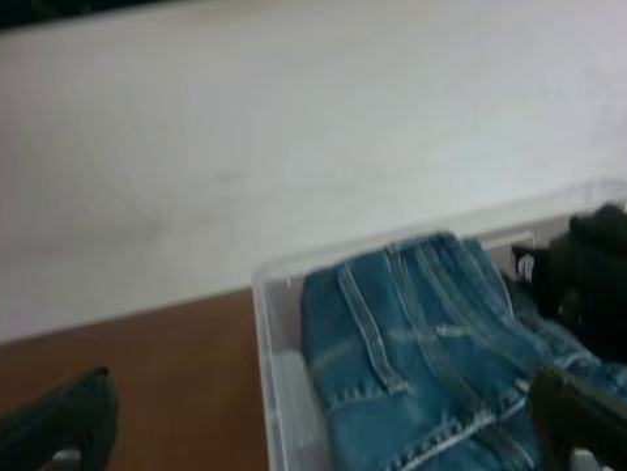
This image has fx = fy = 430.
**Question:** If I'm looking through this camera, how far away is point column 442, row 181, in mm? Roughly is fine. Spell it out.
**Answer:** six hundred twenty-three millimetres

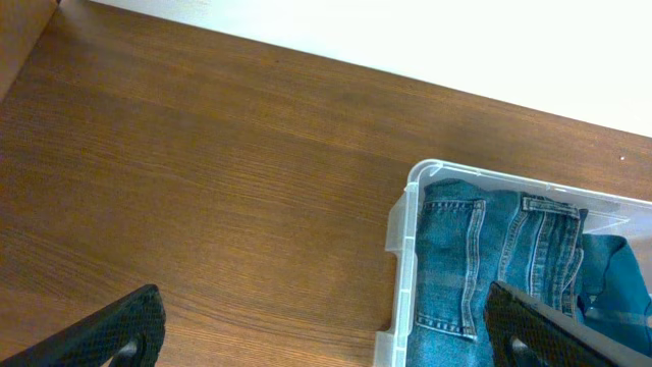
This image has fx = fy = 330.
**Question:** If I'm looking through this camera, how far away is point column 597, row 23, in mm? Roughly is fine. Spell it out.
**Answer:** three hundred ninety-two millimetres

